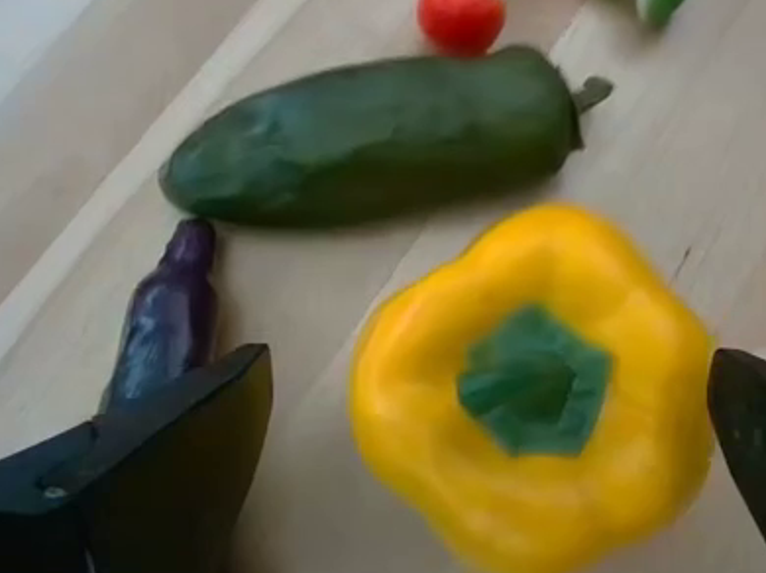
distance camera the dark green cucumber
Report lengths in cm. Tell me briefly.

About 17.4 cm from the camera.

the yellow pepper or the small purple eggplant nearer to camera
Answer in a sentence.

The nearer one is the yellow pepper.

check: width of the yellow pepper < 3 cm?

nope

